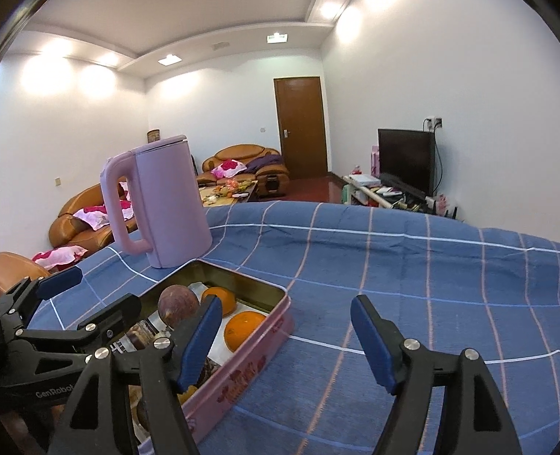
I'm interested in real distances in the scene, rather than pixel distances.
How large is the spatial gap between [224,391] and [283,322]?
0.272ft

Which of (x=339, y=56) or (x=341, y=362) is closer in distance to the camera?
(x=341, y=362)

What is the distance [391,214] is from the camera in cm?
30.4

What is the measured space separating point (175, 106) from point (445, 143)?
434.1 cm

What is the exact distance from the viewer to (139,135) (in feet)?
11.147

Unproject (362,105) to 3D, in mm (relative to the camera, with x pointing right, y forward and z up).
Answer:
(987, 2312, 1493)

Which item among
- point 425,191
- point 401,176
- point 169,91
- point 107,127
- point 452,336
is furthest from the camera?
point 169,91

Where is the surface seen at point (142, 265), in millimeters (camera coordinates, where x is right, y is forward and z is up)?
(-262, 365, -70)

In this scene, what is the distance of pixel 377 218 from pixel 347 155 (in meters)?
3.211

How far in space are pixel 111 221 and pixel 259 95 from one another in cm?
415.6

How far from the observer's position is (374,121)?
213.5 centimetres

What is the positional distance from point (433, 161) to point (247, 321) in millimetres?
1492

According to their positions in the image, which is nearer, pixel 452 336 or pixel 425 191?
pixel 452 336

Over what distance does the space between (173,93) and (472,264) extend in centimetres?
481.2

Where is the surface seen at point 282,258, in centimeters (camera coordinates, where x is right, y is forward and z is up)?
(0.4, 33.3, -4.6)

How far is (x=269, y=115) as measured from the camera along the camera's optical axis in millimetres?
3796

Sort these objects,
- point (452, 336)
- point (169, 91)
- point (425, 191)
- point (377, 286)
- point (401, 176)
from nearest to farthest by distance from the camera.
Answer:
point (452, 336), point (377, 286), point (425, 191), point (401, 176), point (169, 91)

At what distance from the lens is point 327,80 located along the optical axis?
3371 mm

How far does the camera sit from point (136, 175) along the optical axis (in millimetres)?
289

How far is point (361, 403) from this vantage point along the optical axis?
12.7cm

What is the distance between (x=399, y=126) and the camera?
5.484 ft

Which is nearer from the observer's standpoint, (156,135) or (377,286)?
(377,286)

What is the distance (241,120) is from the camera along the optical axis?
3.787 m
